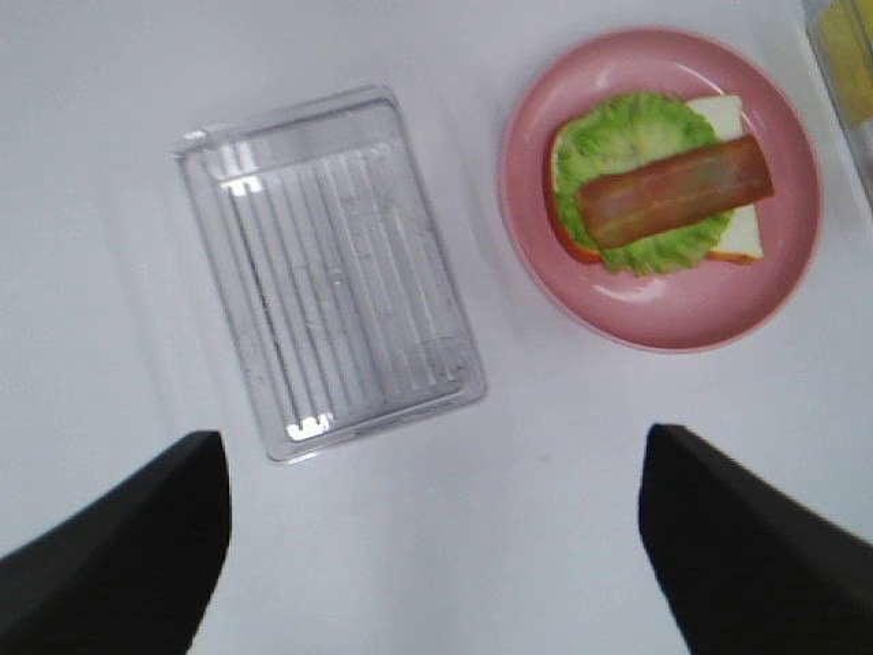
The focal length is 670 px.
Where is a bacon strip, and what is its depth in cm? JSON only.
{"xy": [679, 190], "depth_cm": 42.6}
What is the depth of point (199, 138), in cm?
39.5
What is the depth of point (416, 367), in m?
0.433
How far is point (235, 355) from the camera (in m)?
0.426
